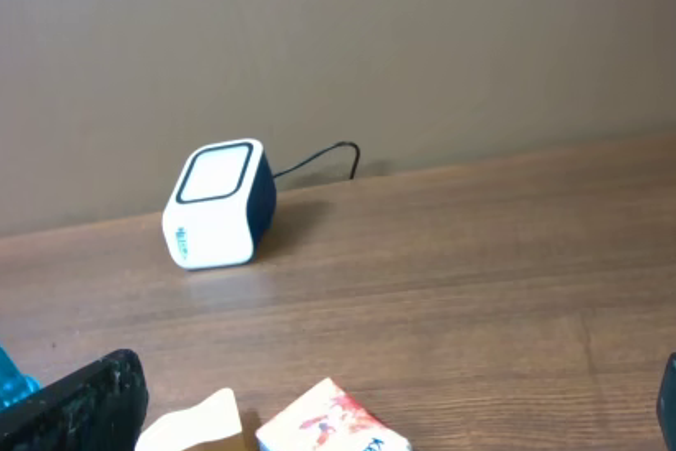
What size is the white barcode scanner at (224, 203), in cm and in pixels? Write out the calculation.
Actual span ≈ 10.7 cm
Endpoints: (165, 210), (274, 198)
Span in the image = √((274 − 165)² + (210 − 198)²) = 110 px
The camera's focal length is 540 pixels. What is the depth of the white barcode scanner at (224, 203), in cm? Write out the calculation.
Depth = focal length × actual span ÷ span in the image = 540 × 10.7 ÷ 110 = 52.5 cm
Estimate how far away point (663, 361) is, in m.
0.316
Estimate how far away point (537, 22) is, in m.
0.564
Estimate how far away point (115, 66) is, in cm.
61.6
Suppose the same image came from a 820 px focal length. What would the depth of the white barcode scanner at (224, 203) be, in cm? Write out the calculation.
Depth = focal length × actual span ÷ span in the image = 820 × 10.7 ÷ 110 = 79.8 cm
